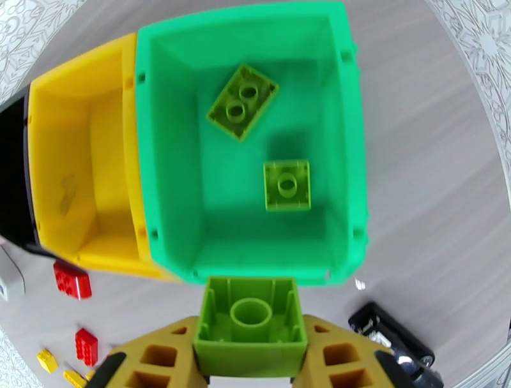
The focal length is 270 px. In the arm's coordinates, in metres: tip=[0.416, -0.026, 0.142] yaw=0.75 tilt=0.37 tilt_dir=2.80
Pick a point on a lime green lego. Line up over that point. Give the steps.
Lime green lego: pixel (250, 325)
Where the gripper would land: (259, 330)
Error right in the picture ≈ -0.001 m
Error up in the picture ≈ 0.011 m
Picture right, in the arm's axes = (cos(yaw), sin(yaw)) = (cos(0.75), sin(0.75)) = (0.732, 0.682)
Picture up, in the arm's axes = (-sin(yaw), cos(yaw)) = (-0.682, 0.732)
Move = error right · picture right + error up · picture up = -0.001 · (0.732, 0.682) + 0.011 · (-0.682, 0.732) = (-0.008, 0.007) m
New position = tip + move = (0.416, -0.026) + (-0.008, 0.007) = (0.408, -0.019) m
Distance to move = √((-0.008)² + 0.007²) = 0.011 m
Lined up before moving (within 0.02 m)? 0.011 < 0.02, so yes
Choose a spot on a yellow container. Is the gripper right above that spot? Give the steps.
Yellow container: pixel (76, 166)
Where the gripper would land: (259, 330)
Error right in the picture ≈ -0.187 m
Error up in the picture ≈ 0.061 m
Picture right, in the arm's axes = (cos(yaw), sin(yaw)) = (cos(0.75), sin(0.75)) = (0.732, 0.682)
Picture up, in the arm's axes = (-sin(yaw), cos(yaw)) = (-0.682, 0.732)
Move = error right · picture right + error up · picture up = -0.187 · (0.732, 0.682) + 0.061 · (-0.682, 0.732) = (-0.178, -0.083) m
New position = tip + move = (0.416, -0.026) + (-0.178, -0.083) = (0.238, -0.109) m
Distance to move = √((-0.178)² + (-0.083)²) = 0.196 m
Lined up (within 0.02 m)? 0.196 ≥ 0.02, so no
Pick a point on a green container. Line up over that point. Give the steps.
Green container: pixel (144, 159)
Where the gripper would land: (259, 330)
Error right in the picture ≈ -0.071 m
Error up in the picture ≈ 0.062 m
Picture right, in the arm's axes = (cos(yaw), sin(yaw)) = (cos(0.75), sin(0.75)) = (0.732, 0.682)
Picture up, in the arm's axes = (-sin(yaw), cos(yaw)) = (-0.682, 0.732)
Move = error right · picture right + error up · picture up = -0.071 · (0.732, 0.682) + 0.062 · (-0.682, 0.732) = (-0.094, -0.003) m
New position = tip + move = (0.416, -0.026) + (-0.094, -0.003) = (0.322, -0.029) m
Distance to move = √((-0.094)² + (-0.003)²) = 0.094 m
Lined up before moving (within 0.02 m)? 0.094 ≥ 0.02, so no
